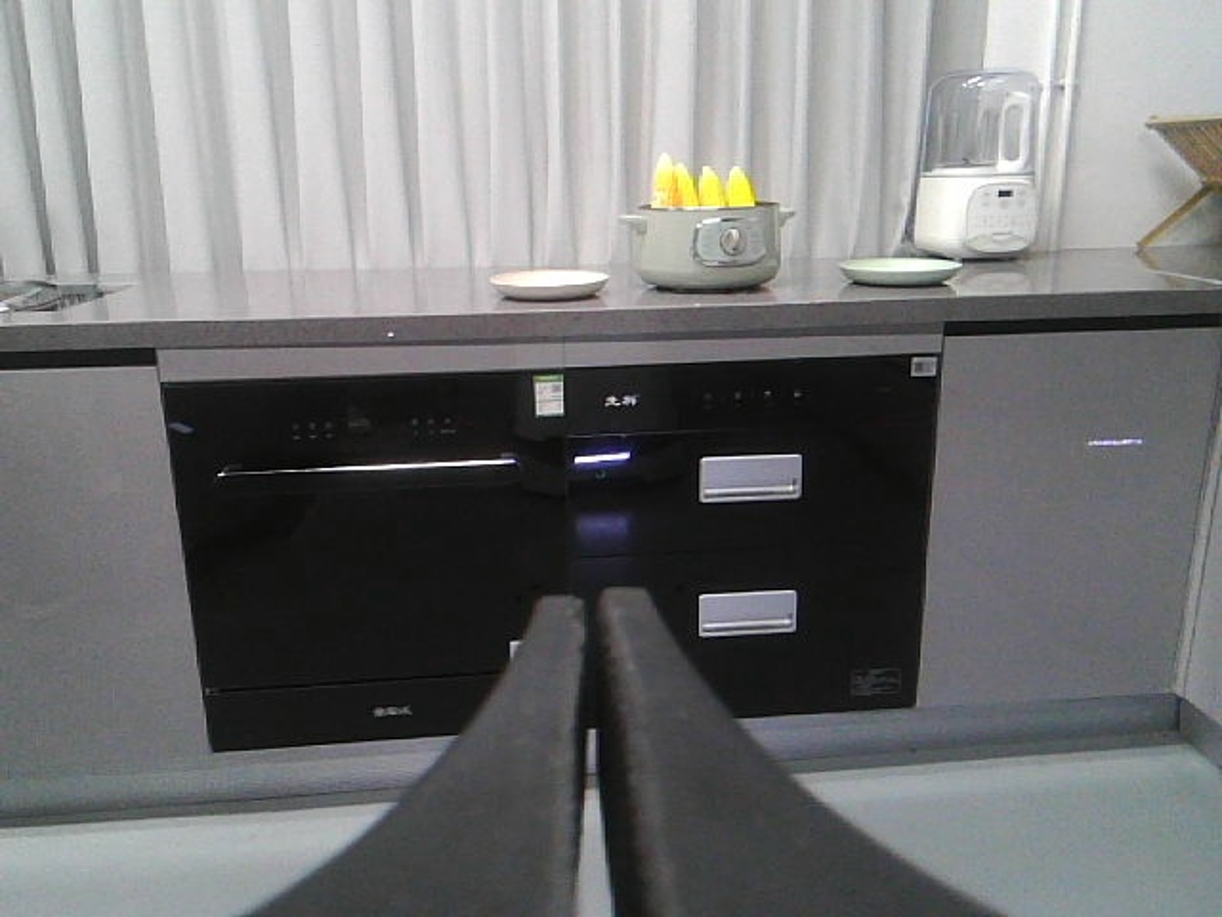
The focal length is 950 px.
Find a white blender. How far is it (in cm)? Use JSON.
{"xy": [980, 169], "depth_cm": 186.8}
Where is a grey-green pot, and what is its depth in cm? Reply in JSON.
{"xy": [707, 247], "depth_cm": 148.6}
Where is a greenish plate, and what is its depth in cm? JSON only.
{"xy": [902, 274], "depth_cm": 154.8}
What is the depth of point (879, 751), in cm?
169.8
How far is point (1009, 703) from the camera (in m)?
1.66
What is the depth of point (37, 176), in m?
1.91
